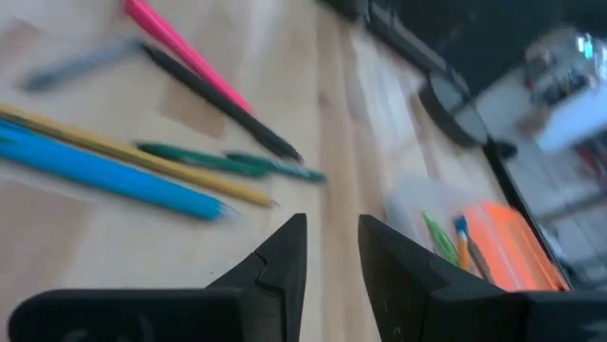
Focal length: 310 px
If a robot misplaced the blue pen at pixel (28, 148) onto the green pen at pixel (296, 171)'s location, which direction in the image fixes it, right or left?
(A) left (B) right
(A) left

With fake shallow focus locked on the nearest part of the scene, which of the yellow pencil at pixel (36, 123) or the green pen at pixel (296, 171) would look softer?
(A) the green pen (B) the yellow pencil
(A) the green pen

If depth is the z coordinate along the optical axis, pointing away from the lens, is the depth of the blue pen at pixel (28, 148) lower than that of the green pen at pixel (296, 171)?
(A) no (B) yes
(B) yes

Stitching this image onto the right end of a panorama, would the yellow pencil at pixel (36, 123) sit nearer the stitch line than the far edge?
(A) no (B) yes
(B) yes

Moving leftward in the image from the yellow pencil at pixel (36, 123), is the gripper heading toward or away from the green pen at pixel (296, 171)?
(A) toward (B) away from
(B) away from

